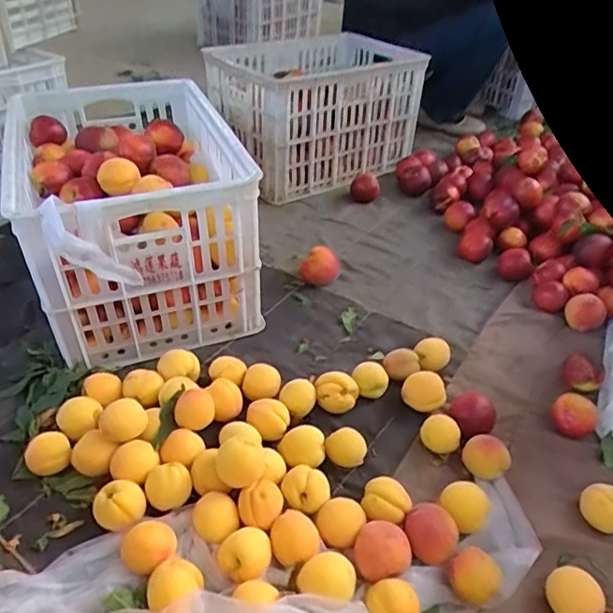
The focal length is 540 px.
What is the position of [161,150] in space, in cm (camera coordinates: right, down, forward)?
(-26.4, -28.5, 98.1)

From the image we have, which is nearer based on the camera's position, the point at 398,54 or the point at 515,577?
the point at 515,577

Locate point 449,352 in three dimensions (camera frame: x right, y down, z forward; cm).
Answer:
(23.8, 7.6, 89.3)

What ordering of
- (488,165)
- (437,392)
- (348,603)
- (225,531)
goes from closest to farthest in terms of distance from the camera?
(348,603), (225,531), (437,392), (488,165)

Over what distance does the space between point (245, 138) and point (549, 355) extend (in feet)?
2.672

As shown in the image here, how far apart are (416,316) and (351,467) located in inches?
14.55

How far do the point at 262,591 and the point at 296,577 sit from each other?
41mm

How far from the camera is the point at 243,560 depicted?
1.965 feet

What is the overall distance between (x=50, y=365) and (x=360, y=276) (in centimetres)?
61.6

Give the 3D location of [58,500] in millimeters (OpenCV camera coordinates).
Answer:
(-318, 249, 691)

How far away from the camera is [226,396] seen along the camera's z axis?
0.775 meters

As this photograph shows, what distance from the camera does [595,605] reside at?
0.587m

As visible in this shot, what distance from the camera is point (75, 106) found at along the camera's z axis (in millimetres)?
1014

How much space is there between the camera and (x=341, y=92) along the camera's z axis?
122.2 cm

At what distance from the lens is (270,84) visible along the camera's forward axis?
3.624 feet

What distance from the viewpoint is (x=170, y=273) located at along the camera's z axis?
31.81 inches

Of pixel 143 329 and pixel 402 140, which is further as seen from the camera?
pixel 402 140

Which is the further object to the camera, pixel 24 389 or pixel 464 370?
pixel 464 370

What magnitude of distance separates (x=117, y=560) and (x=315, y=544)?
0.230 metres

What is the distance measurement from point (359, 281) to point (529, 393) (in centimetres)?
41.4

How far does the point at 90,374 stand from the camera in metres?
0.806

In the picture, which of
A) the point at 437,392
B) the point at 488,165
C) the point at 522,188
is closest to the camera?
the point at 437,392

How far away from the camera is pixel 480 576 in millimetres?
610
